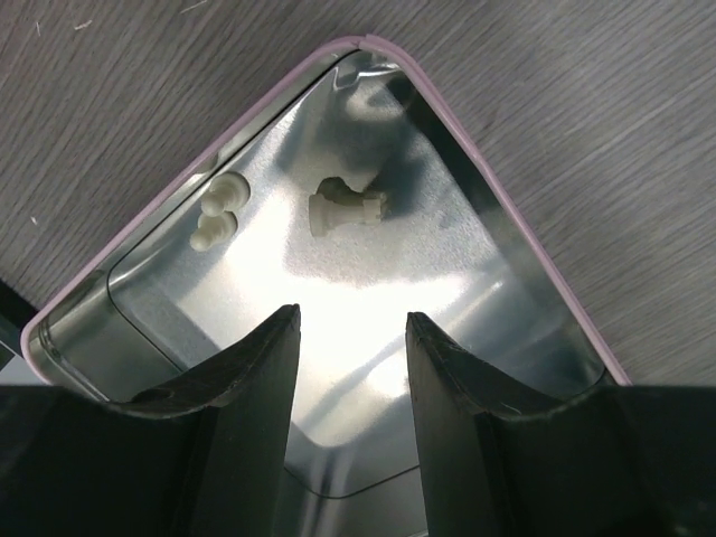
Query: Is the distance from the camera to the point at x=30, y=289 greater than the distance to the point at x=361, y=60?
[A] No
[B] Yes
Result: B
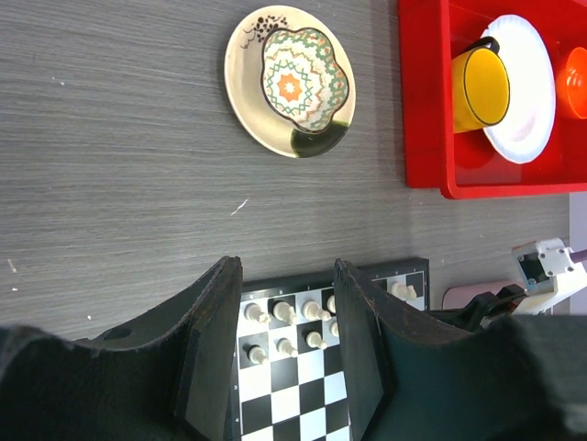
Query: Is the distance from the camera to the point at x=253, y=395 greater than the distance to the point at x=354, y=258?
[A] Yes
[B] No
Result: B
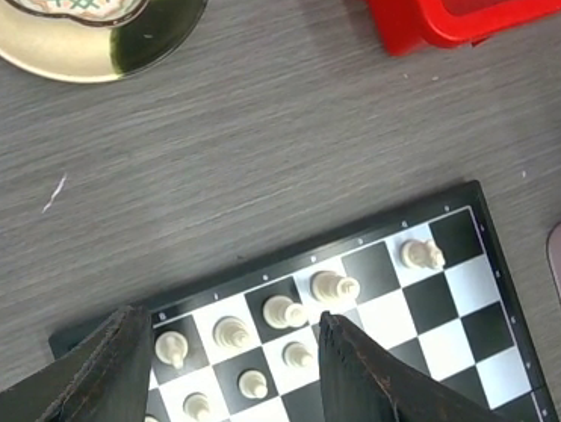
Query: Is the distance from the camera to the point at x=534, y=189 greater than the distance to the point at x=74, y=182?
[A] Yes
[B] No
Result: A
